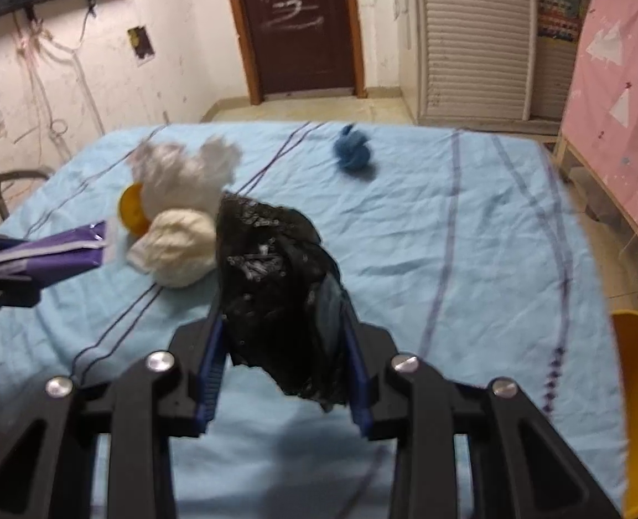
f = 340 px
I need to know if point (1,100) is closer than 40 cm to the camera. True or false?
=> False
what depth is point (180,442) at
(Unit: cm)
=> 13.3 cm
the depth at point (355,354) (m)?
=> 0.090 m
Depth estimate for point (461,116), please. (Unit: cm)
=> 182.3 cm
